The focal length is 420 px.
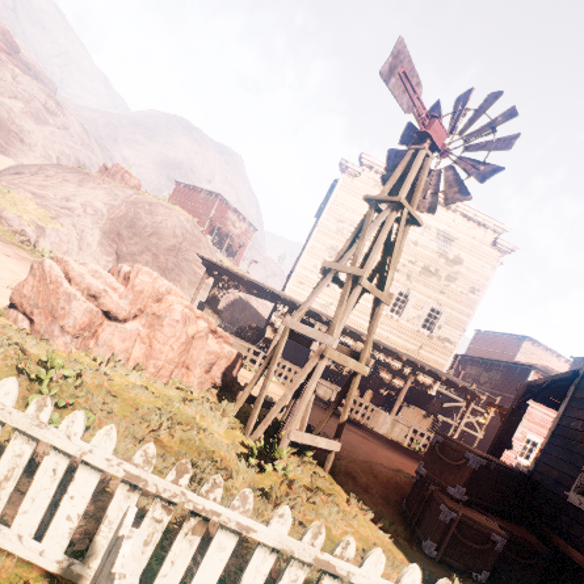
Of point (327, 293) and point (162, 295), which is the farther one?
point (327, 293)

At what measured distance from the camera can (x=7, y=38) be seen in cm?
6635

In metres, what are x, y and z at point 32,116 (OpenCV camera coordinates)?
(-37.65, -25.05, 61.33)

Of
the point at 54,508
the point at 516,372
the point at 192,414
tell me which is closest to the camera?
the point at 54,508

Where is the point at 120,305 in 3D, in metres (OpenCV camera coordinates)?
(-3.45, 0.29, 8.18)

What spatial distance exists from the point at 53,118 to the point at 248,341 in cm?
6106

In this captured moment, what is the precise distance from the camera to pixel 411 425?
19.5 m

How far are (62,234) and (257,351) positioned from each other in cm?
1882

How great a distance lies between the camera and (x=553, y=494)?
791 cm

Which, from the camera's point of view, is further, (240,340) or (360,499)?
(240,340)

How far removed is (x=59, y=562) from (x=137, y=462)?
780mm

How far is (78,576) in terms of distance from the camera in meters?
2.37

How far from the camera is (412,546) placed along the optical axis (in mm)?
6440

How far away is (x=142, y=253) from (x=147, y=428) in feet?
96.8

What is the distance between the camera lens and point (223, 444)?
6968mm

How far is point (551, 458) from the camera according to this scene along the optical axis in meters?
8.52

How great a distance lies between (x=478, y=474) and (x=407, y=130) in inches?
296

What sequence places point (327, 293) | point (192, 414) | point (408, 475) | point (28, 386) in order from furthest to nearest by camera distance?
point (327, 293)
point (408, 475)
point (192, 414)
point (28, 386)

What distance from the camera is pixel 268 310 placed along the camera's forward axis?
42237 mm

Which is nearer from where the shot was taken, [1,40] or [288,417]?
[288,417]

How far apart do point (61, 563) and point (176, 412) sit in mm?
4480

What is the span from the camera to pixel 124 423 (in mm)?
4973

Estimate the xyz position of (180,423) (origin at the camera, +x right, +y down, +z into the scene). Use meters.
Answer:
(-1.86, 2.19, 6.64)
